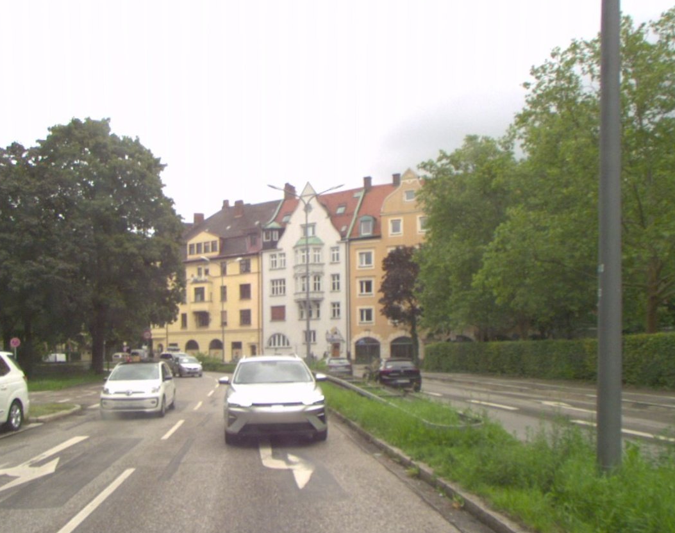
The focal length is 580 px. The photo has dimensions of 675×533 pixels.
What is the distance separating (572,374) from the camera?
26.0m

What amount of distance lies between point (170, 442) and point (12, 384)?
400cm

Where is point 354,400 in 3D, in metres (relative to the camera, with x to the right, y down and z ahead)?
(0.32, 3.03, 13.16)

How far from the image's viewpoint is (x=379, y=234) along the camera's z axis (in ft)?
246

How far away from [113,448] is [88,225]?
2415cm

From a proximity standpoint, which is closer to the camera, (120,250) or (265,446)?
(265,446)

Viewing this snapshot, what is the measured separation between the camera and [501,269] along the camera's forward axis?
2668 cm

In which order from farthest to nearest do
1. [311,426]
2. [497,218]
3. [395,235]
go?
[395,235] → [497,218] → [311,426]

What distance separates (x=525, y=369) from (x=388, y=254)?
146 feet

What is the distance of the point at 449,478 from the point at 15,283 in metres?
27.6

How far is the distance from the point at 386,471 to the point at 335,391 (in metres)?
8.28

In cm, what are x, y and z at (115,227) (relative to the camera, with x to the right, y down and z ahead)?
(-1369, -241, 3476)

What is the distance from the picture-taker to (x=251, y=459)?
8858 millimetres

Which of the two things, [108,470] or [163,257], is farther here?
[163,257]

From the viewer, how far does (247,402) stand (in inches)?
367

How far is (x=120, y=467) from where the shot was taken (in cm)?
810

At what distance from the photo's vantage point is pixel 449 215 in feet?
134

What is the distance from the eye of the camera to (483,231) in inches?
1472

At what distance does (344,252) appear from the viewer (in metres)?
76.1

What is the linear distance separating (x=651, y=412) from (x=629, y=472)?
11777mm

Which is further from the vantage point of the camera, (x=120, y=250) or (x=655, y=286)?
(x=120, y=250)

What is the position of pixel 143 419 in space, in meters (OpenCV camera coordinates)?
(-5.16, 3.99, 14.39)

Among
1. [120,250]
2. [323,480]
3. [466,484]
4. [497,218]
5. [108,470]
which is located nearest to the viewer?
[466,484]
